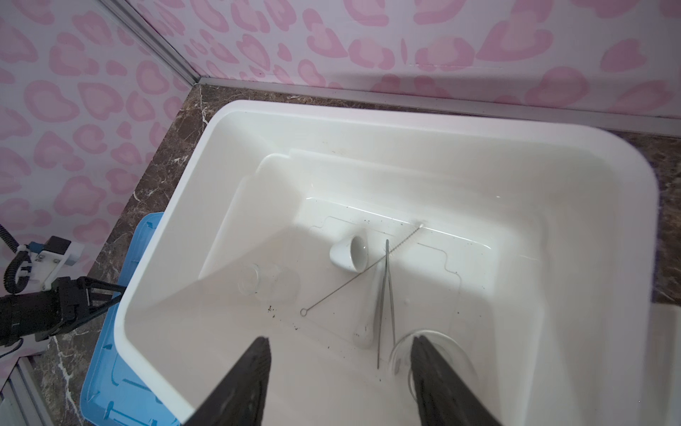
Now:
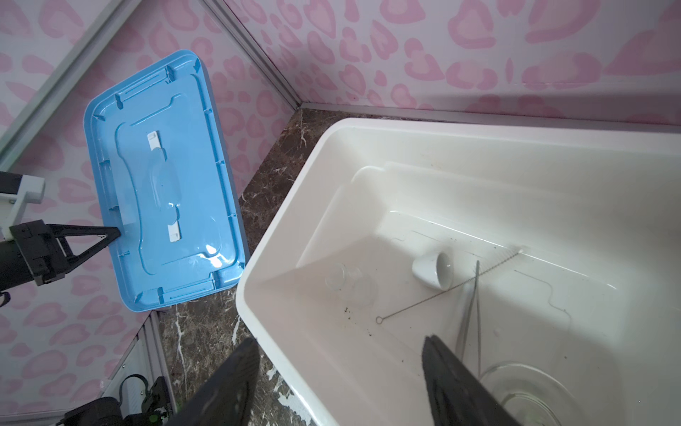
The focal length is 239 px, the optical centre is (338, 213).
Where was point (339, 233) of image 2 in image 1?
[250, 230]
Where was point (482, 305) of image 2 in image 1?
[393, 280]
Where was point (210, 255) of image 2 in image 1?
moved
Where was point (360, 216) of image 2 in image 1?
[272, 208]
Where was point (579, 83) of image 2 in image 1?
[459, 67]
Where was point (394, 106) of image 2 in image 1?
[304, 84]
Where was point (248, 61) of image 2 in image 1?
[113, 20]
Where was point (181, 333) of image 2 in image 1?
[68, 377]
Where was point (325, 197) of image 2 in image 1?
[224, 194]
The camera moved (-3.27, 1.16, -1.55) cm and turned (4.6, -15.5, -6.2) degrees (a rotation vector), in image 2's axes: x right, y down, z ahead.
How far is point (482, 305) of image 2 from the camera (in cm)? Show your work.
Same point in image 1: (393, 280)
Lens distortion: small
Corrected for the turn = (393, 280) rotated by (-4.6, 15.5, 6.2) degrees = (460, 320)
Disparity in x = 460 - 482 = -22 px
Pixels from centre = 460 - 338 = 122 px
Depth = (focal length × move right - pixels from centre × move ahead) / disparity = (239 × (-3.27) - 122 × (-1.55)) / (-22) = (-781.53 - (-189.1)) / (-22) = -592.43 / (-22) = 26.9 cm
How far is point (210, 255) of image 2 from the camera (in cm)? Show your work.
Same point in image 1: it moved, so can't triangulate
Depth by eye ≈ 34.7 cm
